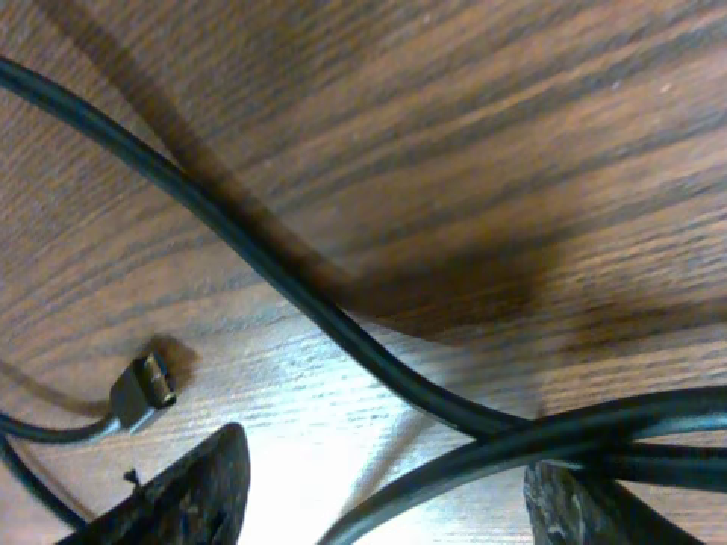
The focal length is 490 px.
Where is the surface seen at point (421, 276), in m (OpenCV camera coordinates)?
(0.011, 0.001, 0.090)

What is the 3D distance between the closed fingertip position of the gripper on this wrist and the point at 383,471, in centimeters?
2.5

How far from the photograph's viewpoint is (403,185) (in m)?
0.085

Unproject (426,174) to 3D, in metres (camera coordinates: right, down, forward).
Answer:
(0.011, -0.016, 0.082)

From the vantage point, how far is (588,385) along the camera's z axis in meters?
0.084

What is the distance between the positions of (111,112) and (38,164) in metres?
0.033

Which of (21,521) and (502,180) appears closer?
(502,180)

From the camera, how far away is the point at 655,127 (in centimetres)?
6.5

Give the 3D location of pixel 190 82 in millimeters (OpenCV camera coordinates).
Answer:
(-33, -36, 96)

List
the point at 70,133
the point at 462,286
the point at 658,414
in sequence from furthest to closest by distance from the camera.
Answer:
the point at 70,133 > the point at 462,286 > the point at 658,414

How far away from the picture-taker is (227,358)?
12.4cm

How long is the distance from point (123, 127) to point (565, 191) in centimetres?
9.1

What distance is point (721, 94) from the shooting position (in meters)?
0.060

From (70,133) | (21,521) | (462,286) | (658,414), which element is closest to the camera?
(658,414)

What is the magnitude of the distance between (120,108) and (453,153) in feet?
0.240

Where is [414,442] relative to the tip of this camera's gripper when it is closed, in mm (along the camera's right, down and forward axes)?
(6, 3, 13)

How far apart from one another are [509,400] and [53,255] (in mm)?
125

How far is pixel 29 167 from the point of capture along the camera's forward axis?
0.421ft

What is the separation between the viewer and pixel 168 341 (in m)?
0.132

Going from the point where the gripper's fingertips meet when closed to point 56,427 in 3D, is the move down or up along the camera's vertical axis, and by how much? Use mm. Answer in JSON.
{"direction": "down", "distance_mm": 21}

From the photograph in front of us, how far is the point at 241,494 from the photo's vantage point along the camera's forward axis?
91 millimetres

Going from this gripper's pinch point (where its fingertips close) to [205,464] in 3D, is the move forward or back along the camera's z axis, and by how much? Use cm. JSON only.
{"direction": "back", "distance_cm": 1.9}

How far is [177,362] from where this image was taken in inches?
5.28

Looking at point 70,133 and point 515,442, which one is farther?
point 70,133

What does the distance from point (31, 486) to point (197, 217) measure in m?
0.171

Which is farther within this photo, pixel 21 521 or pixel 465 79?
pixel 21 521
